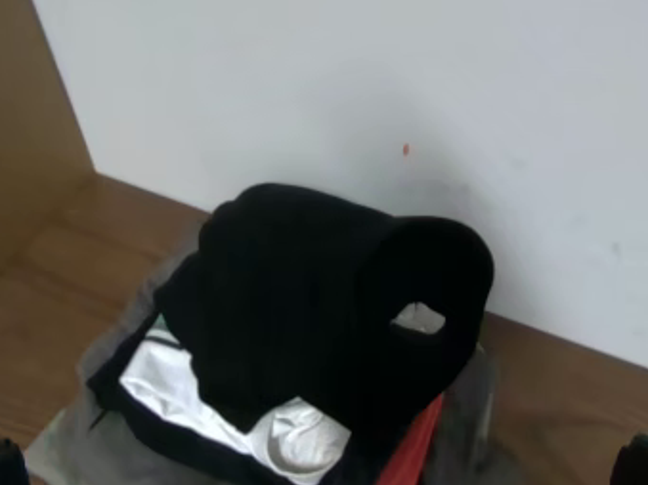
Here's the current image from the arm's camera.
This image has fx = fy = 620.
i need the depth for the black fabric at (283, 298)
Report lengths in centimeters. 44.3 cm.
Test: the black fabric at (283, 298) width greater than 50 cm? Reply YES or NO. NO.
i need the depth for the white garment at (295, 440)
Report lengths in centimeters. 43.0 cm.
